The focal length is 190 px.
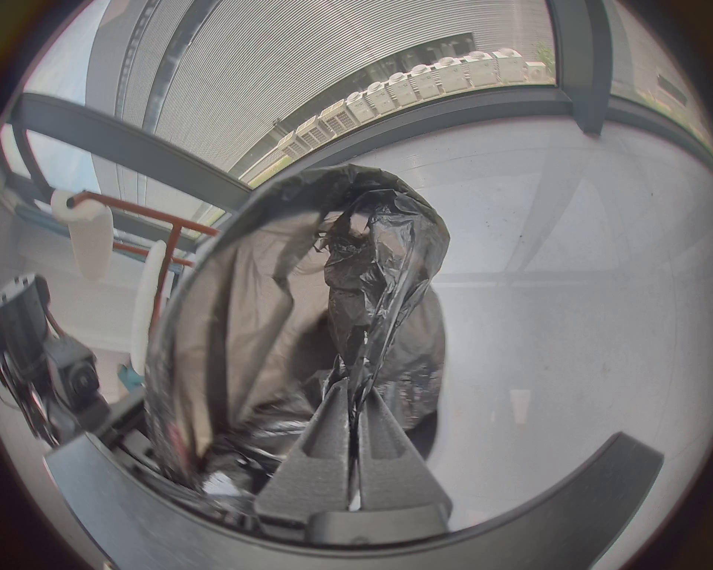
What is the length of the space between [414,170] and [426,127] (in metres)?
0.17

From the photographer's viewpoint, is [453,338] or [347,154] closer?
[453,338]

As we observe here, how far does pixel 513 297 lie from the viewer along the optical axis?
0.988ft

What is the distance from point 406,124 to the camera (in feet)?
1.53

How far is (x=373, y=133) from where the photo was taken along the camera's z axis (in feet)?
1.75

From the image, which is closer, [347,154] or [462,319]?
[462,319]

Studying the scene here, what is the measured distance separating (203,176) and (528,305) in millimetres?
1263

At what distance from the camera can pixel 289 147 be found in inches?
25.95

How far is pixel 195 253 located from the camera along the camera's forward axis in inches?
65.13

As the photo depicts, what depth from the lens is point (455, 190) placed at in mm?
402

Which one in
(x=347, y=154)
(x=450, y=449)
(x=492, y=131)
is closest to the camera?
(x=450, y=449)

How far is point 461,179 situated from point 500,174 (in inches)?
3.80

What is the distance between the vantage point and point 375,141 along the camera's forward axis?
0.55 m

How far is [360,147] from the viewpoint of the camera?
57.9 centimetres

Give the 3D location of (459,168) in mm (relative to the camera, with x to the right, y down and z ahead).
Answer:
(262, -296, 403)

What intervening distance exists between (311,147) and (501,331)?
2.811ft

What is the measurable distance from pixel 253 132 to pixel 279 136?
10.7cm

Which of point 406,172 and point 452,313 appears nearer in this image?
point 452,313

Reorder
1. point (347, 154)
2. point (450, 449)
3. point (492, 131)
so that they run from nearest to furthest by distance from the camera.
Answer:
point (450, 449) → point (492, 131) → point (347, 154)

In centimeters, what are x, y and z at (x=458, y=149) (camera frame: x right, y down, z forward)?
(27.4, -36.5, 41.3)

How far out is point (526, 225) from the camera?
30.3cm

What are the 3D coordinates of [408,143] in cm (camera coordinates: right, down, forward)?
(16.4, -44.4, 50.5)

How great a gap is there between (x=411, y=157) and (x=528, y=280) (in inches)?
17.67
